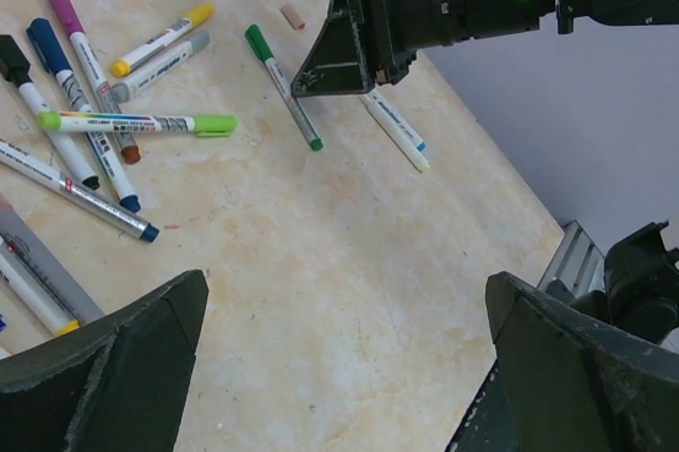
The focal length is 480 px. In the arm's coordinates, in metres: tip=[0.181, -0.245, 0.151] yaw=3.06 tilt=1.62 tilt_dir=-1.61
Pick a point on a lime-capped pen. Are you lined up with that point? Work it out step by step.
Lime-capped pen: at (70, 123)
Where the gripper would land if lowered vertically: (181, 422)
Gap right in the image ≈ -0.108 m
Gap up in the image ≈ 0.124 m
Image right, in the arm's axes = (cos(yaw), sin(yaw)) = (cos(3.06), sin(3.06)) = (-0.997, 0.082)
Image up, in the arm's axes = (-sin(yaw), cos(yaw)) = (-0.082, -0.997)
Move = gap right * image right + gap up * image up = -0.108 * (-0.997, 0.082) + 0.124 * (-0.082, -0.997) = (0.098, -0.132) m
Target = tip + move = (0.181, -0.245) + (0.098, -0.132) = (0.279, -0.377) m
Length of the move = sqrt(0.098^2 + (-0.132)^2) = 0.164 m
Lined up (within 0.02 m)? 0.164 >= 0.02, so no
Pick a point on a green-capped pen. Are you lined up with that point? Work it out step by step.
Green-capped pen: at (255, 37)
Where the gripper would land if lowered vertically: (181, 422)
Gap right in the image ≈ -0.026 m, ignoring height (the point only appears right of the landing spot because of the viewpoint)
Gap up in the image ≈ 0.342 m
Image right, in the arm's axes = (cos(yaw), sin(yaw)) = (cos(3.06), sin(3.06)) = (-0.997, 0.082)
Image up, in the arm's axes = (-sin(yaw), cos(yaw)) = (-0.082, -0.997)
Move = gap right * image right + gap up * image up = -0.026 * (-0.997, 0.082) + 0.342 * (-0.082, -0.997) = (-0.002, -0.343) m
Target = tip + move = (0.181, -0.245) + (-0.002, -0.343) = (0.179, -0.588) m
Length of the move = sqrt((-0.002)^2 + (-0.343)^2) = 0.343 m
Lined up (within 0.02 m)? 0.343 >= 0.02, so no
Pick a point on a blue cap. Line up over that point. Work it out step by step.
Blue cap: at (42, 37)
Where the gripper would land if lowered vertically: (181, 422)
Gap right in the image ≈ -0.149 m
Gap up in the image ≈ 0.190 m
Image right, in the arm's axes = (cos(yaw), sin(yaw)) = (cos(3.06), sin(3.06)) = (-0.997, 0.082)
Image up, in the arm's axes = (-sin(yaw), cos(yaw)) = (-0.082, -0.997)
Move = gap right * image right + gap up * image up = -0.149 * (-0.997, 0.082) + 0.190 * (-0.082, -0.997) = (0.133, -0.202) m
Target = tip + move = (0.181, -0.245) + (0.133, -0.202) = (0.314, -0.447) m
Length of the move = sqrt(0.133^2 + (-0.202)^2) = 0.242 m
Lined up before the move (within 0.02 m)? 0.242 >= 0.02, so no
